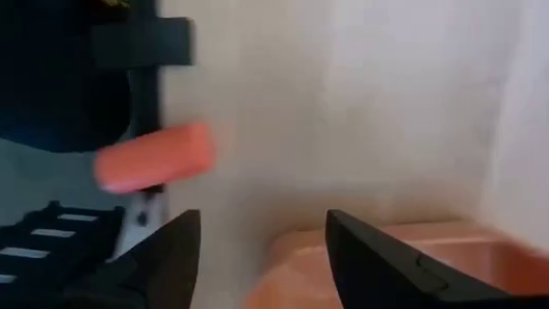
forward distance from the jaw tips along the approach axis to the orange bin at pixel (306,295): 2.8 in
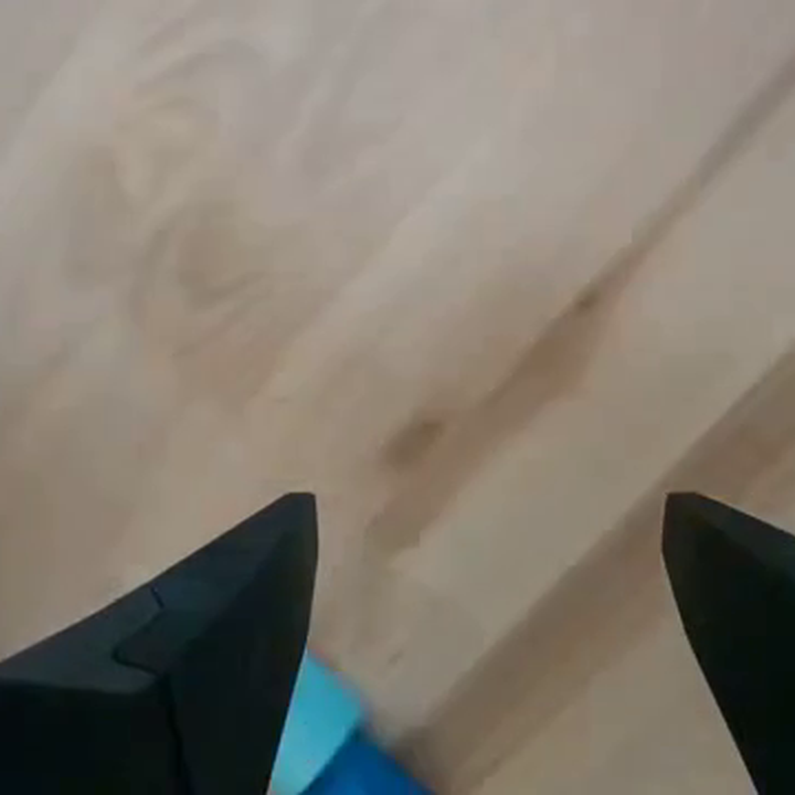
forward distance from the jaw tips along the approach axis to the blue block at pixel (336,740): 2.1 in
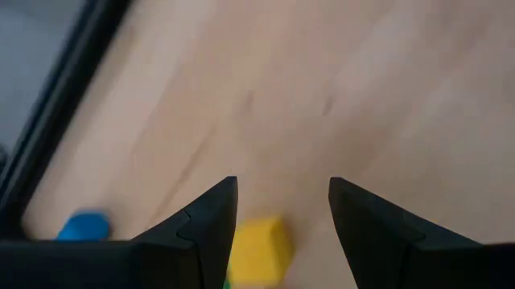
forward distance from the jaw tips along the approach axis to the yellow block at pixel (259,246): 0.7 in
